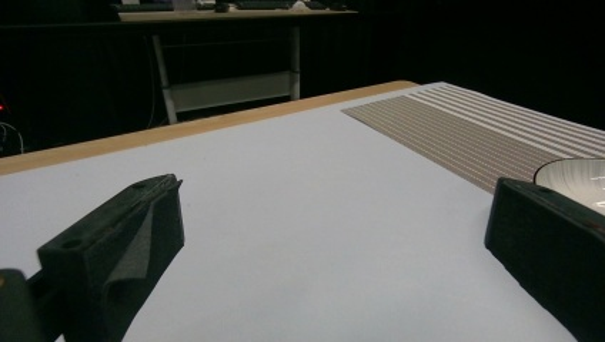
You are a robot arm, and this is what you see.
Of the point at (184, 285) and the point at (458, 203), the more remote from the camera is the point at (458, 203).
The camera sees the point at (50, 128) at a depth of 4.7 ft.
Of the point at (209, 288) and the point at (268, 40), the camera is farther from the point at (268, 40).
The direct distance between the point at (268, 40) and the point at (99, 96) works out to 2.9 ft.
The camera sees the point at (99, 96) at a depth of 4.7 ft.
The camera is separated from the point at (56, 118) by 4.7 ft.
The vector from the point at (50, 128) to the point at (458, 203) has a length of 5.8 ft.
